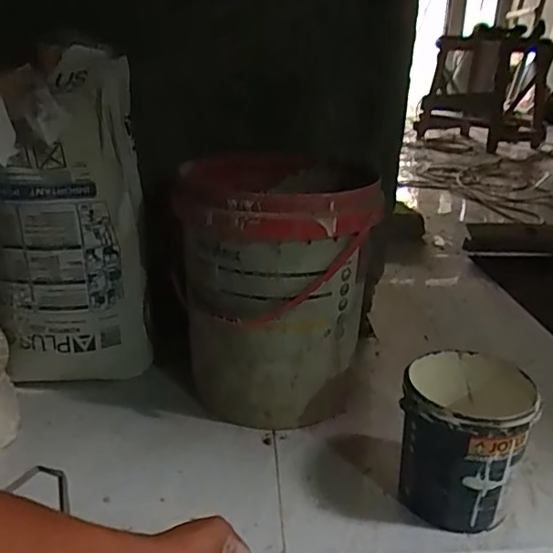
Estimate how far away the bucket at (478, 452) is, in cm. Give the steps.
Endpoints: (470, 350), (470, 533)
Actual size ≈ 23.2 cm
Apparent size = 533 − 350 = 183 px
Focal length ≈ 570 px
Depth = focal length × actual size ÷ apparent size = 570 × 23.2 ÷ 183 = 72.3 cm
